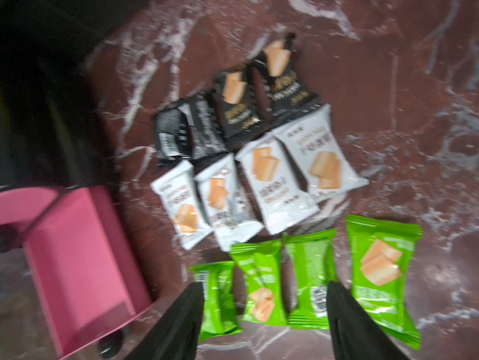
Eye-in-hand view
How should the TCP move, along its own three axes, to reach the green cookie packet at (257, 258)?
Move 0.007 m left, 0.065 m down and 0.080 m forward.

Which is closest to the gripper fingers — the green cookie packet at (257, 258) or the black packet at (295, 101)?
Closer one's the green cookie packet.

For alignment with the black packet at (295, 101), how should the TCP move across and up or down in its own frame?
To line the gripper up with the black packet at (295, 101) in its own frame, it should move 0.027 m right and 0.063 m up.

